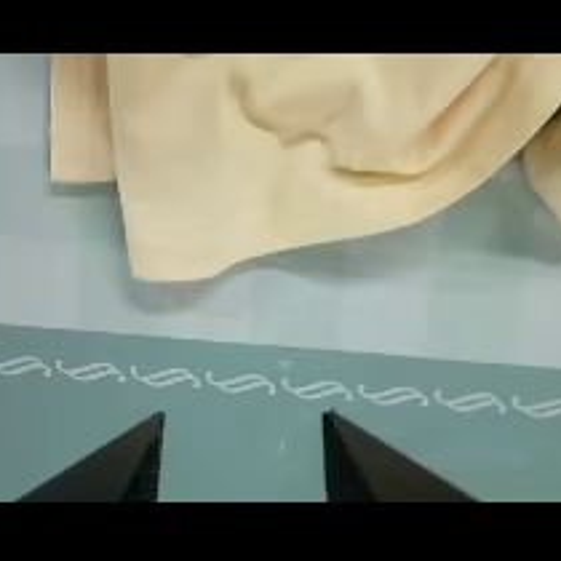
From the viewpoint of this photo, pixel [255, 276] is 0.285 meters away.
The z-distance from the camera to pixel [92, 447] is 0.291 meters.
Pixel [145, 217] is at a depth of 0.272 meters.
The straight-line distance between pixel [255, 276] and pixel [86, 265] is 0.079 meters.
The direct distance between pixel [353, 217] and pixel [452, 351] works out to 0.080 meters.
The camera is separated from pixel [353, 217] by 0.277 meters.
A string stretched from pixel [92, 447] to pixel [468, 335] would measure 0.189 meters.
